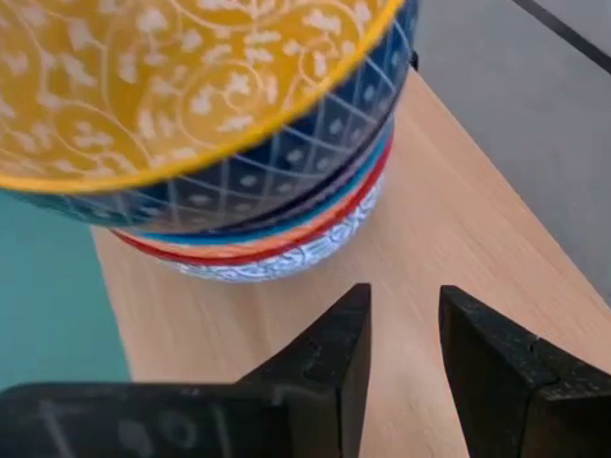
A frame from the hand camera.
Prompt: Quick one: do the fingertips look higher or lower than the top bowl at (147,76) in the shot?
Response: lower

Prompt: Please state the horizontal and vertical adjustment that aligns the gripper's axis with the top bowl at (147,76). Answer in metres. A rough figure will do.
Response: 0.09 metres to the left; 0.06 metres up

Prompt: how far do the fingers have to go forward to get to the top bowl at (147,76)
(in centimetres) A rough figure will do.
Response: about 6 centimetres

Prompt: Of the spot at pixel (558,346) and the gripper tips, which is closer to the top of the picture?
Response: the gripper tips

